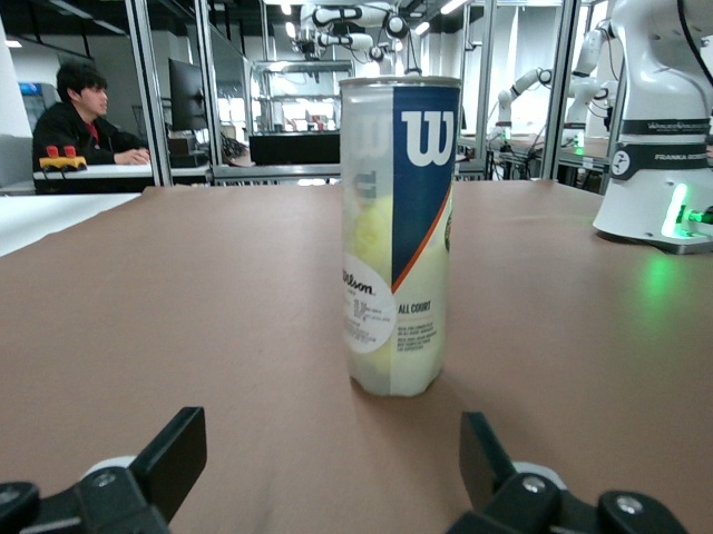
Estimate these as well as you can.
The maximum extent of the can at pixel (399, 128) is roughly twenty-one centimetres.
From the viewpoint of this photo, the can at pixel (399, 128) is twenty-four centimetres away.
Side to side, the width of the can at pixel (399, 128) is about seven centimetres.
